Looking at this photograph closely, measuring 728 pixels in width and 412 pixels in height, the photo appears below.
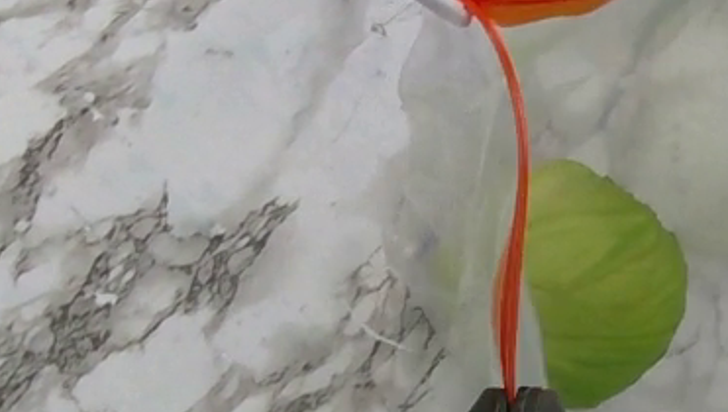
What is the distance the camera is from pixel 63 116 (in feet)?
1.398

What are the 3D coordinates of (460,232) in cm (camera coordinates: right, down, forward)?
(4.8, 1.3, 42.1)

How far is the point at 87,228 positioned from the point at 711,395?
0.304 metres

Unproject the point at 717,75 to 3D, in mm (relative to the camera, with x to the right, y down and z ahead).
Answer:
(199, -76, 464)

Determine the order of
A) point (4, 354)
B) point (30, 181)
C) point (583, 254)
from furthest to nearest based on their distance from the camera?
point (30, 181), point (4, 354), point (583, 254)

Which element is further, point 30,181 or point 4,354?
point 30,181

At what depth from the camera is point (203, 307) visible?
1.314ft

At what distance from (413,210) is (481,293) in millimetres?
52

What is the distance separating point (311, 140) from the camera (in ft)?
1.416

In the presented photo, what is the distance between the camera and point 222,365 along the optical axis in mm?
392

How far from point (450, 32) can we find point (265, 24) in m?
0.092

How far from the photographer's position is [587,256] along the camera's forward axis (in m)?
0.306

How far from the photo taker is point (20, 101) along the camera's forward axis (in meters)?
0.427

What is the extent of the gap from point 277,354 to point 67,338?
86 mm

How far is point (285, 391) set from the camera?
390mm

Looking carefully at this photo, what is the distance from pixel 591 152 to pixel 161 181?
21.0cm

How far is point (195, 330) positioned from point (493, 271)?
5.47 inches

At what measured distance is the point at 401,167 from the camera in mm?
430

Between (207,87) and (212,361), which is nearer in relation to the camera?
(212,361)

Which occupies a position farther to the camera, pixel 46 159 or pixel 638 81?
pixel 638 81

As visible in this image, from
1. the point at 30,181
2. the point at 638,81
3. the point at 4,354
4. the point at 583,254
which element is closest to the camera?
the point at 583,254

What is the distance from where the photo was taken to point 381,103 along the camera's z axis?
0.441 m

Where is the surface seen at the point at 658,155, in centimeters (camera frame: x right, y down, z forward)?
(15.8, -2.8, 44.3)
